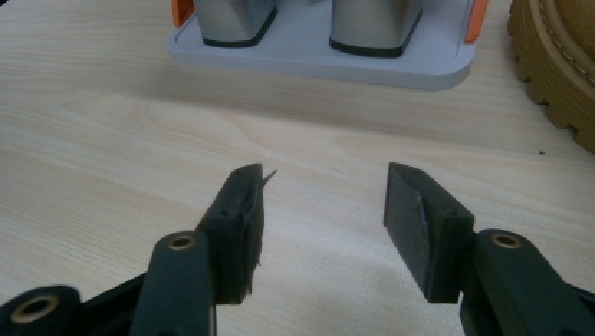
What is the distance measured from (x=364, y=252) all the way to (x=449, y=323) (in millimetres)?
43

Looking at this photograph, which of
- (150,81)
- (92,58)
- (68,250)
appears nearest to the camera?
(68,250)

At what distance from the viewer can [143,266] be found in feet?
0.55

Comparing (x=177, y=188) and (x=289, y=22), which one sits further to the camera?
(x=289, y=22)

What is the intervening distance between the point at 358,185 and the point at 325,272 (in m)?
0.05

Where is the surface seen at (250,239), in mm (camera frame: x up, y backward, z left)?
(-18, -78, 12)

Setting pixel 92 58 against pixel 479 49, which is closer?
pixel 479 49

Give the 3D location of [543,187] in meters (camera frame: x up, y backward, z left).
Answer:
(-0.009, -0.144, -0.114)

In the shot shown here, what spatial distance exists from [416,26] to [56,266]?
0.27 metres

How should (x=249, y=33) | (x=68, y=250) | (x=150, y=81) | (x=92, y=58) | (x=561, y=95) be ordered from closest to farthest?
(x=561, y=95), (x=68, y=250), (x=249, y=33), (x=150, y=81), (x=92, y=58)

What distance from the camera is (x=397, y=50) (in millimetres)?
192

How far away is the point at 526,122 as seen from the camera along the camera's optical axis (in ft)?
0.54

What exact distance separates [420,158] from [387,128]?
27mm

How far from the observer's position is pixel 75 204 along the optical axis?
0.20 m

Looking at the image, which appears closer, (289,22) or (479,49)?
(479,49)

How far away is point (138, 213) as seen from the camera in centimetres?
18.7

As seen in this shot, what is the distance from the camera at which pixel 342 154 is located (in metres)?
0.18

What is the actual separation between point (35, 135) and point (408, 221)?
30.0 centimetres

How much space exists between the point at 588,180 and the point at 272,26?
0.22 meters

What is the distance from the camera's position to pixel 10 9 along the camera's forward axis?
0.41 meters

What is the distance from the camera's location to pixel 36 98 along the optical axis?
0.929 feet

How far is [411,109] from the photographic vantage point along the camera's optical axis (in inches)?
7.25

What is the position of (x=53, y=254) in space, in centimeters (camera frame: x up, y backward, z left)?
(-5.2, -18.5, 14.5)
